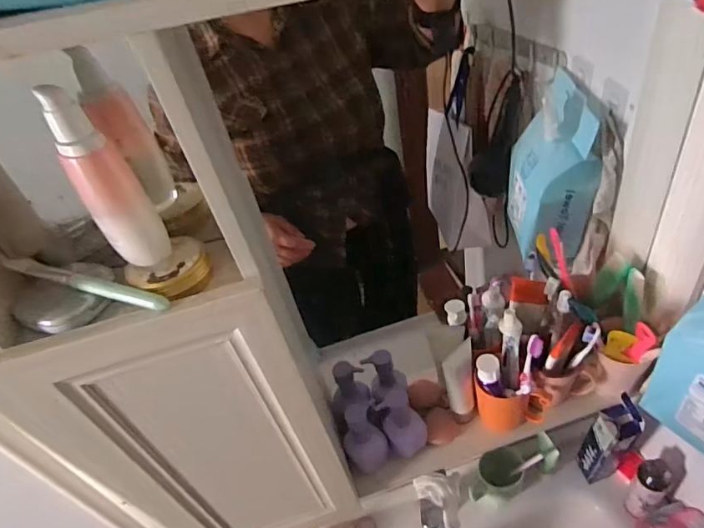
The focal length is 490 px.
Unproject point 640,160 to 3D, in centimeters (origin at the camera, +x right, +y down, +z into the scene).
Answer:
(39.6, -14.2, 64.5)

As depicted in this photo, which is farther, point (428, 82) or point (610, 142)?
point (428, 82)

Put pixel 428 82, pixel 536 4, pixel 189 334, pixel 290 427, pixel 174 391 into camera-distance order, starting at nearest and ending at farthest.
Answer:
1. pixel 189 334
2. pixel 174 391
3. pixel 290 427
4. pixel 536 4
5. pixel 428 82

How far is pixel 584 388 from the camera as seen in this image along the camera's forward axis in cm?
70.0

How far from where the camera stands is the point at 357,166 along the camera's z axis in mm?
959

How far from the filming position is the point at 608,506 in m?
0.83

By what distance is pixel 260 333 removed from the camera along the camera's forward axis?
453 millimetres

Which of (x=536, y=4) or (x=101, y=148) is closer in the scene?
(x=101, y=148)

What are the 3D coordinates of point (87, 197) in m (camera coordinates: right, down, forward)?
(-0.193, -0.047, 0.401)

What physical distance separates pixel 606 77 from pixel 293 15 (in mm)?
522

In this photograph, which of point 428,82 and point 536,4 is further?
point 428,82

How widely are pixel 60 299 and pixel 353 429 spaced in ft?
1.31

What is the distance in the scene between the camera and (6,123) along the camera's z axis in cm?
52.5

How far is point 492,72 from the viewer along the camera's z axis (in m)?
1.00

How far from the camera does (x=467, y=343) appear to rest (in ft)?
2.21

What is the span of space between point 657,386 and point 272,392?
46.4 centimetres

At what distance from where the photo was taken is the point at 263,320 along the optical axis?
1.463 feet

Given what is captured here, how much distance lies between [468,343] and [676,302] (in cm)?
29.7

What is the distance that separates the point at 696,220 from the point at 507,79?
1.634 ft

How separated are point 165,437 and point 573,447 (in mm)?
736

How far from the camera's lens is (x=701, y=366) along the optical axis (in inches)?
19.47

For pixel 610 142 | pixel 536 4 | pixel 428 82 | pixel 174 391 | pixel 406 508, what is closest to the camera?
pixel 174 391

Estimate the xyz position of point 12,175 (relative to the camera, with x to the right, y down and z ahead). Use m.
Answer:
(-0.324, -0.082, 0.536)
